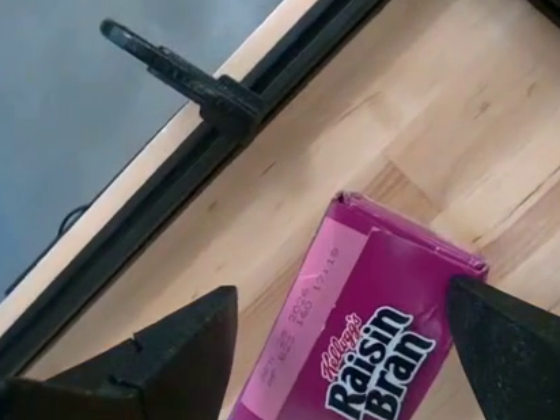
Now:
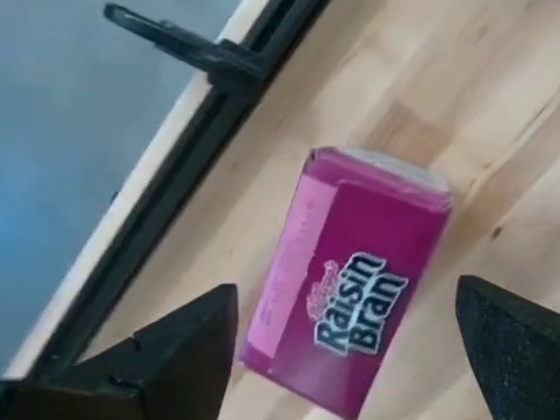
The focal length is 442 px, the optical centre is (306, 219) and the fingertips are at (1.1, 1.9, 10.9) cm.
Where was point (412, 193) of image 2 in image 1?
[445, 250]
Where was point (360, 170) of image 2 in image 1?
[393, 220]
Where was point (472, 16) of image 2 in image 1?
[474, 92]
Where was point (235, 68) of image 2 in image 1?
[233, 105]
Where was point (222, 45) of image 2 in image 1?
[220, 80]
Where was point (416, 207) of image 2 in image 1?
[451, 265]
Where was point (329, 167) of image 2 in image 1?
[359, 213]
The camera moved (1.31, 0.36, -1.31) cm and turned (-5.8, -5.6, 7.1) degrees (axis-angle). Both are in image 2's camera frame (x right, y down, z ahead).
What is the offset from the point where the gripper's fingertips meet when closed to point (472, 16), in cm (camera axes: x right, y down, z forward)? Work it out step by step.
Same point in image 1: (474, 92)
Lens distortion: small
Without the rotation = (474, 92) rotated by (5.8, 5.6, -7.1) degrees = (512, 11)
Disparity in x = 512 - 472 = 40 px
Pixels from centre = 512 - 306 = 206 px
Depth = (focal length * move right - pixels from centre * move ahead) / disparity = (442 * 1.31 - 206 * (-1.31)) / 40 = (579.02 - (-269.86)) / 40 = 848.88 / 40 = 21.2 cm
Right of the camera = (x - centre x) * depth / focal length = (472 - 306) * 21.2 / 442 = 8.0 cm
Down from the camera = (y - centre y) * depth / focal length = (16 - 219) * 21.2 / 442 = -9.7 cm
From the fingertips = (right, down, depth) - fingertips = (8.0, -9.7, 21.2) - (1.1, 1.9, 10.9) = (6.9, -11.6, 10.3) cm
If I closed now, would that point be between the fingertips? no
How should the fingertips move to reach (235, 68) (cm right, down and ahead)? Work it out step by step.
Same point in image 1: (233, 105)
Lens distortion: small
Without the rotation = (233, 105) rotated by (5.8, 5.6, -7.1) degrees = (259, 65)
Disparity in x = 259 - 235 = 24 px
Pixels from centre = 259 - 306 = -47 px
Depth = (focal length * move right - pixels from centre * move ahead) / disparity = (442 * 1.31 - (-47) * (-1.31)) / 24 = (579.02 - 61.57) / 24 = 517.45 / 24 = 21.6 cm
Right of the camera = (x - centre x) * depth / focal length = (235 - 306) * 21.6 / 442 = -3.5 cm
Down from the camera = (y - centre y) * depth / focal length = (68 - 219) * 21.6 / 442 = -7.4 cm
From the fingertips = (right, down, depth) - fingertips = (-3.5, -7.4, 21.6) - (1.1, 1.9, 10.9) = (-4.6, -9.3, 10.7) cm
If I closed now, would that point be between the fingertips? no
